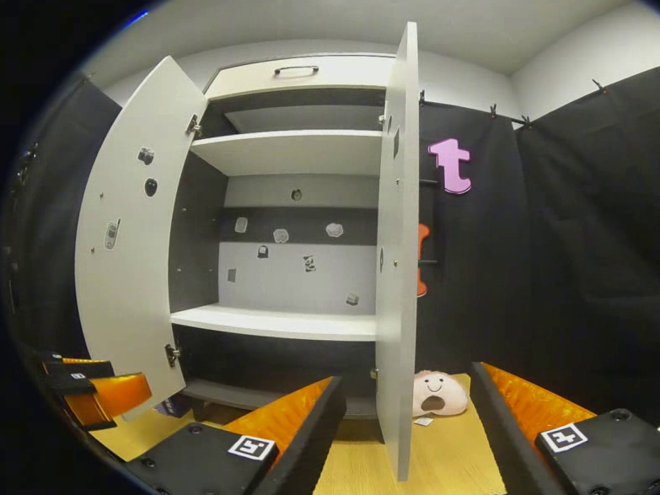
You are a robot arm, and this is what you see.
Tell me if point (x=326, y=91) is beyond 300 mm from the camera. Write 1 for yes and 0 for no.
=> 1
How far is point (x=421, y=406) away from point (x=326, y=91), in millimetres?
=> 1010 mm
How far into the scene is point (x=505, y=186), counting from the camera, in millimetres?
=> 1015 mm
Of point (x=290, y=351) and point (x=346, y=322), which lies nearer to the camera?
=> point (x=346, y=322)
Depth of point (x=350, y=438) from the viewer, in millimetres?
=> 521 mm
